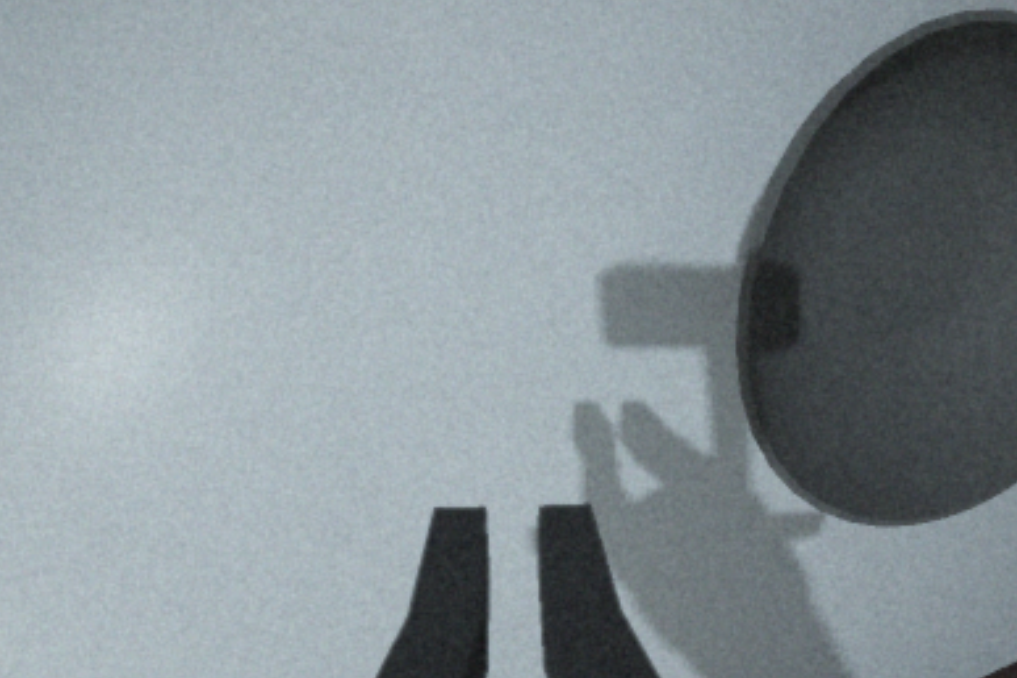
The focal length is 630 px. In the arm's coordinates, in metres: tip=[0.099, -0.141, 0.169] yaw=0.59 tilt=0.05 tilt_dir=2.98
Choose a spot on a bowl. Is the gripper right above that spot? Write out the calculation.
Bowl: pixel (944, 269)
Going straight down, the gripper lands at: (520, 283)
Offset right in the image ≈ 0.161 m
Offset up in the image ≈ 0.012 m
Image right, in the arm's axes = (cos(yaw), sin(yaw)) = (cos(0.59), sin(0.59)) = (0.831, 0.556)
Image up, in the arm's axes = (-sin(yaw), cos(yaw)) = (-0.556, 0.831)
Move = offset right × image right + offset up × image up = 0.161 × (0.831, 0.556) + 0.012 × (-0.556, 0.831) = (0.127, 0.099) m
Target = tip + move = (0.099, -0.141) + (0.127, 0.099) = (0.226, -0.042) m
Length of the move = √(0.127² + 0.099²) = 0.161 m
Lined up (within 0.02 m)? 0.161 ≥ 0.02, so no
